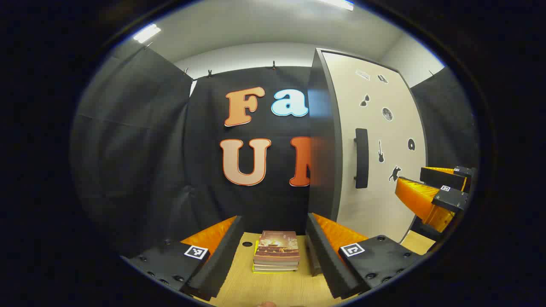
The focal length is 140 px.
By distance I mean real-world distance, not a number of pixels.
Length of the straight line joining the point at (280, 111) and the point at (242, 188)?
58.5 cm
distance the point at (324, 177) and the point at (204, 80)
116.6 cm
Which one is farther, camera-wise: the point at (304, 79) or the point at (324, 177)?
the point at (304, 79)
